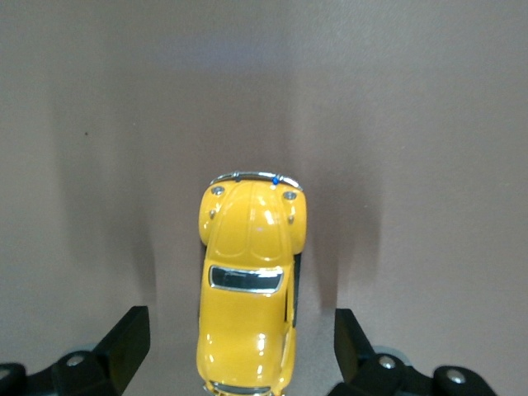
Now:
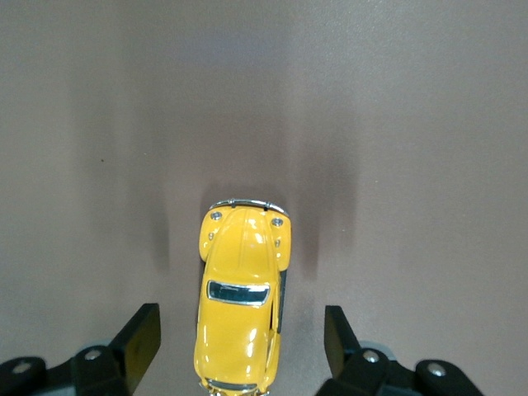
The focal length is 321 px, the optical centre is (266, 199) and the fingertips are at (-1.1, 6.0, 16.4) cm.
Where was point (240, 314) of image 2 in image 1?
[249, 304]
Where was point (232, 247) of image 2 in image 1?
[237, 226]
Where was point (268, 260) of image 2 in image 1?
[280, 240]
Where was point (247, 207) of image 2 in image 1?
[253, 181]
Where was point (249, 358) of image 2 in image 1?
[261, 356]
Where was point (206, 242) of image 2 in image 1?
[207, 221]
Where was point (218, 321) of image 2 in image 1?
[223, 312]
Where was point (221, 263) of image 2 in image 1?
[225, 245]
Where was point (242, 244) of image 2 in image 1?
[249, 223]
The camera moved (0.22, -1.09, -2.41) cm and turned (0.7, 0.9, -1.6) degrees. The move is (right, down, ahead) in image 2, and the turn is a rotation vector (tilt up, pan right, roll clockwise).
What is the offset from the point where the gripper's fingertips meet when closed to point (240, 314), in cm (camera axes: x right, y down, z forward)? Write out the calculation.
Same point in image 1: (249, 304)
Lens distortion: small
Without the rotation = (249, 304) rotated by (-0.7, -0.9, 1.6) degrees = (241, 308)
Shift in y = 308 - 314 = -6 px, too small to triangulate
Depth ≈ 14.9 cm
Right of the camera = (x - centre x) × depth / focal length = (240 - 266) × 14.9 / 321 = -1.2 cm
Down from the camera = (y - centre y) × depth / focal length = (314 - 199) × 14.9 / 321 = 5.3 cm
From the fingertips = (right, down, depth) - fingertips = (-1.2, 5.3, 14.9) - (-1.1, 6.0, 16.4) = (-0.1, -0.7, -1.5) cm
Between the fingers? yes
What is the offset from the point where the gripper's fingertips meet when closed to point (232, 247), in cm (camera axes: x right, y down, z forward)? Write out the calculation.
Same point in image 1: (237, 226)
Lens distortion: small
Without the rotation = (237, 226) rotated by (-0.7, -0.9, 1.6) degrees = (231, 229)
Shift in y = 229 - 247 = -18 px
Pixels from centre = 229 - 199 = 30 px
Depth = (focal length × move down - pixels from centre × move ahead) / shift = (321 × (-1.09) - 30 × (-2.41)) / (-18) = (-349.89 - (-72.3)) / (-18) = -277.59 / (-18) = 15.4 cm
Right of the camera = (x - centre x) × depth / focal length = (232 - 266) × 15.4 / 321 = -1.6 cm
Down from the camera = (y - centre y) × depth / focal length = (247 - 199) × 15.4 / 321 = 2.3 cm
From the fingertips = (right, down, depth) - fingertips = (-1.6, 2.3, 15.4) - (-1.1, 6.0, 16.4) = (-0.5, -3.7, -1.0) cm
Between the fingers? no
